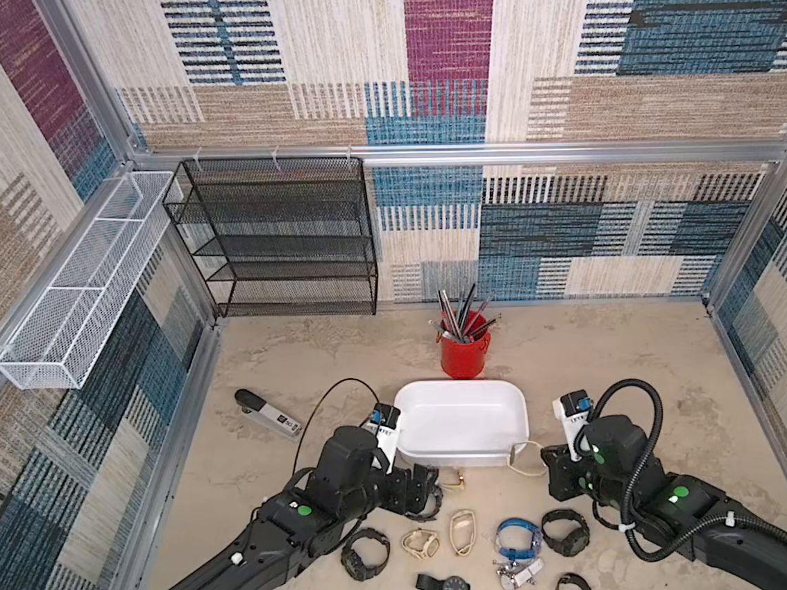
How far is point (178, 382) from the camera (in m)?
1.142
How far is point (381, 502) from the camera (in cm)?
71.9
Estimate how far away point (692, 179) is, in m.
1.035
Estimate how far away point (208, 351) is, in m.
1.188
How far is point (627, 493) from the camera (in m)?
0.603
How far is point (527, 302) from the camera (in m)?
1.272
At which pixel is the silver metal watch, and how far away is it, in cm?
(512, 576), 82.1 cm
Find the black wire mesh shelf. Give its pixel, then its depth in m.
(265, 237), 1.123 m
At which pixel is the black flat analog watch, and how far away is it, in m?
(454, 589), 0.832 m
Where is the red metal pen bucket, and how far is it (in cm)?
(464, 357), 110.8 cm
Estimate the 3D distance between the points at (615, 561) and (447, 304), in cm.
54.6
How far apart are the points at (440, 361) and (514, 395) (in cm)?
19.5
